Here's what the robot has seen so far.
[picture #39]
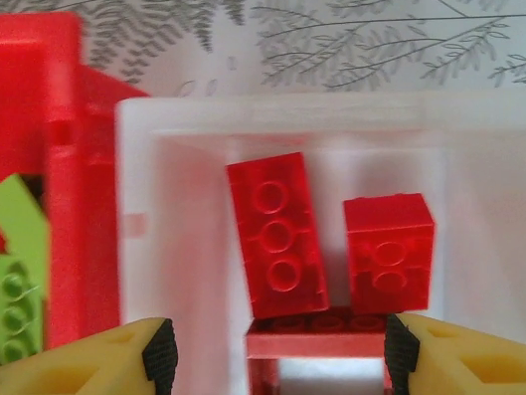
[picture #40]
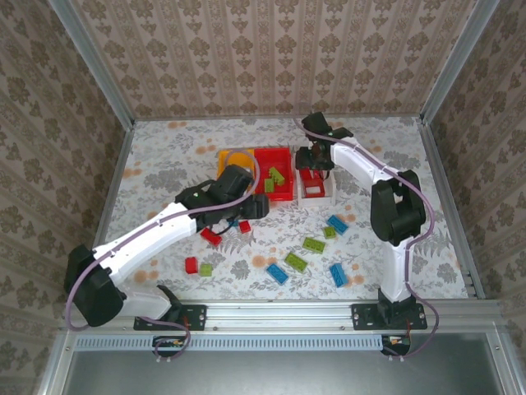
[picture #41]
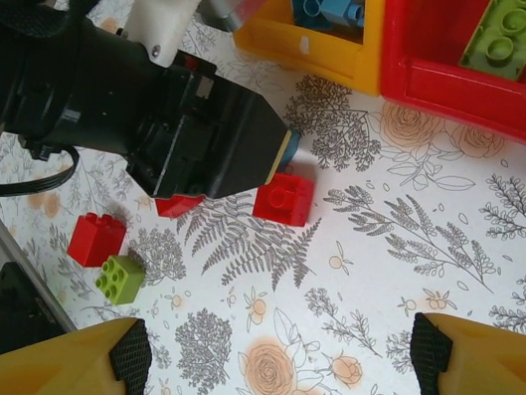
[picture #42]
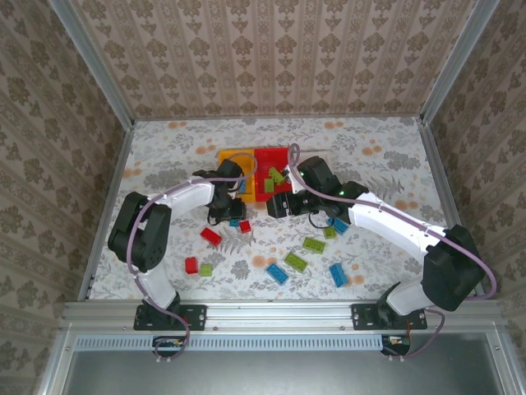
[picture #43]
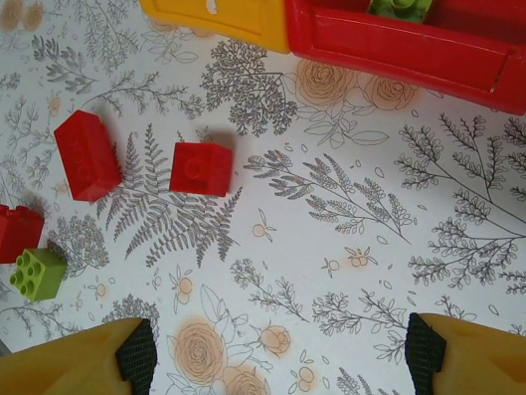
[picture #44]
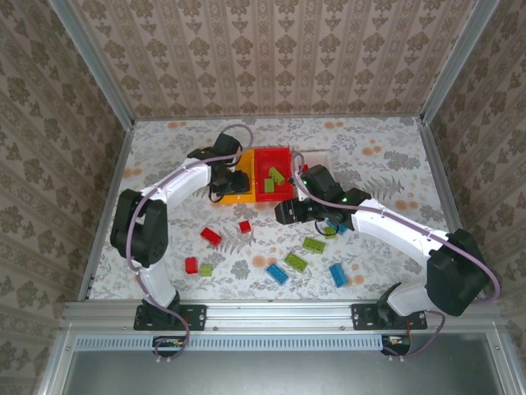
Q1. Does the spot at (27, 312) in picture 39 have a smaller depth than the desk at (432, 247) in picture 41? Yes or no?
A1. yes

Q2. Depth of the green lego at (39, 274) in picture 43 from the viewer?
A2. 31.0 centimetres

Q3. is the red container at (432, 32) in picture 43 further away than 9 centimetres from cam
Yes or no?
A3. yes

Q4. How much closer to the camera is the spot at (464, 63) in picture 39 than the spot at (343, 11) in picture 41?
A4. 6.9 centimetres

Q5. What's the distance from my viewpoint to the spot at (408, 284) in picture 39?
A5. 14.7 centimetres

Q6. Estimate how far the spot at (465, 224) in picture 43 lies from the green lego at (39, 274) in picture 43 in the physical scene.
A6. 30.5 centimetres

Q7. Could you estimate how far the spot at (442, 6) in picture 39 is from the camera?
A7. 16.5 centimetres

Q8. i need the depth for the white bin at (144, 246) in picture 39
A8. 11.0 centimetres

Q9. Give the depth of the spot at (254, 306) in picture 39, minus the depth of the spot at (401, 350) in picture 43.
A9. -3.8 centimetres

